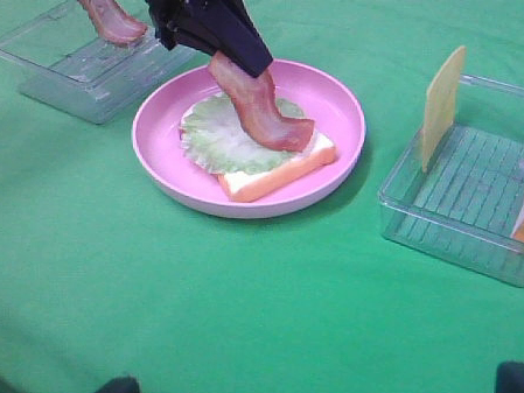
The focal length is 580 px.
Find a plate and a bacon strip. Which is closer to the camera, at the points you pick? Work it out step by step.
Plate: at (327, 102), depth: about 56.3 cm
Bacon strip: at (276, 131), depth: about 50.0 cm
Compare the depths: 50.0 < 56.3
Closer to the camera: bacon strip
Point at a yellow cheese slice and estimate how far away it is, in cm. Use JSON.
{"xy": [444, 86], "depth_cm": 50.7}
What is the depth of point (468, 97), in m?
0.578
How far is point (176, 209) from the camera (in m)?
0.489
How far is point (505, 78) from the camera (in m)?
0.619
